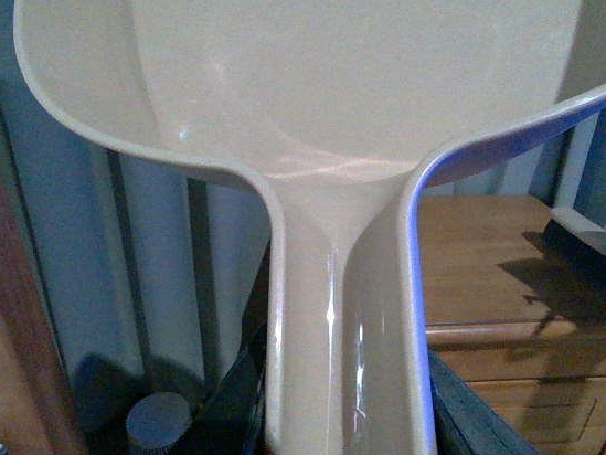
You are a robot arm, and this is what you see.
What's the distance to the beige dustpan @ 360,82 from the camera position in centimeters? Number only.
18
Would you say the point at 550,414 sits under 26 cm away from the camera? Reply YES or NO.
NO.
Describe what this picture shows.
A large, smooth, pale beige object with a wide upper part and a narrow grooved neck fills the foreground, with brown wooden furniture and a blue-grey backdrop behind it.
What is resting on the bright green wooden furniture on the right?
The wooden furniture on the right is brown, not green, and a dark object with a pale top rests at its right end.
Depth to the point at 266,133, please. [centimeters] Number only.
18
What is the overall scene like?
This looks like an indoor space with a blue-grey, vertically lined backdrop and a brown wooden piece of furniture on the right. A glossy pale object blocks much of the middle and top of the view. The lower left is shadowy, with a rounded grey object near the bottom.
